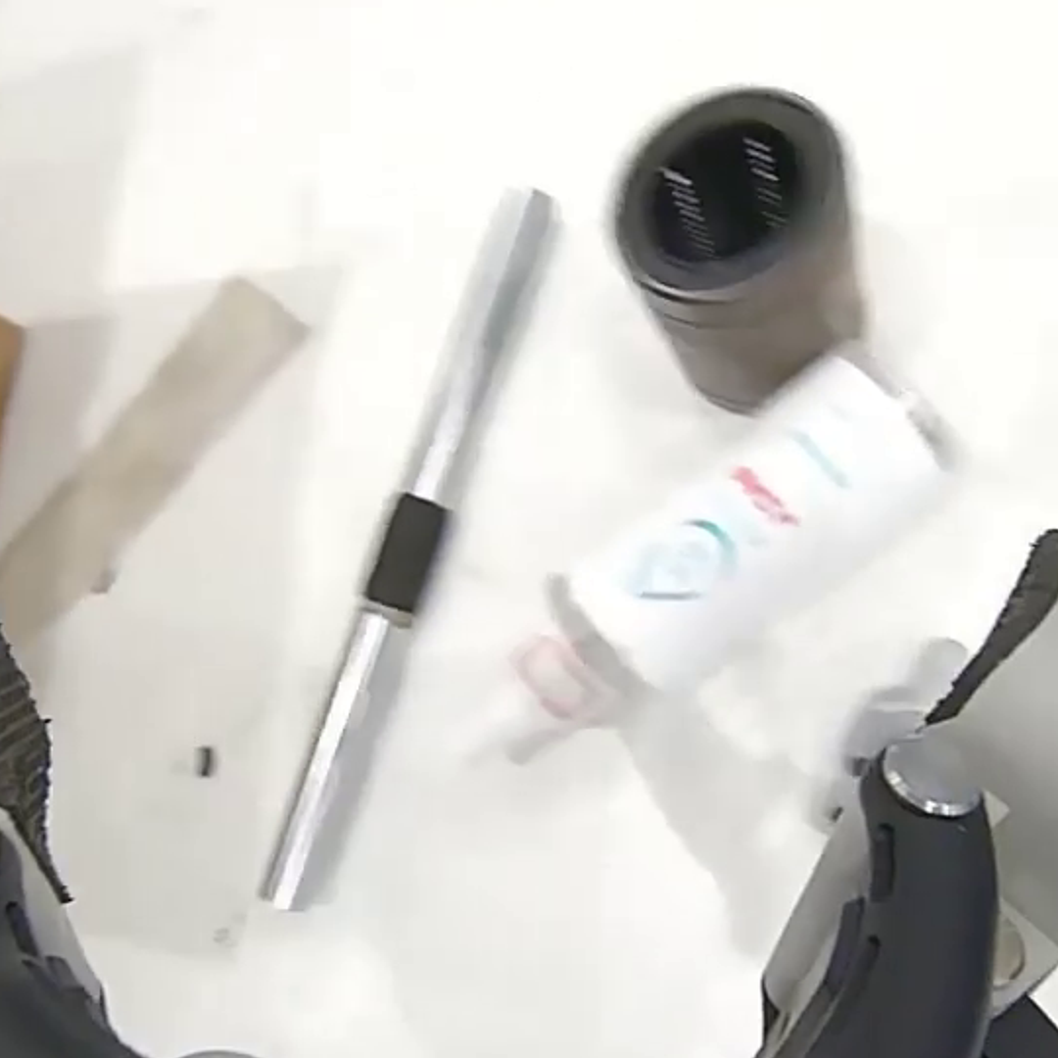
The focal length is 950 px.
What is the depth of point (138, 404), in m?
0.355
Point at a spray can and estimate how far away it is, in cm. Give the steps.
Position in the image: (835, 473)
Edge pixels: (657, 506), (758, 631)
Span in the image = sqrt((758 - 657)**2 + (631 - 506)**2) = 161 px
Physical span ~ 3.7 cm
Depth = focal length * physical span / span in the image = 950 * 3.7 / 161 = 21.8 cm
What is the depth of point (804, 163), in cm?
19.4
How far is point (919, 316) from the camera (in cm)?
24.2
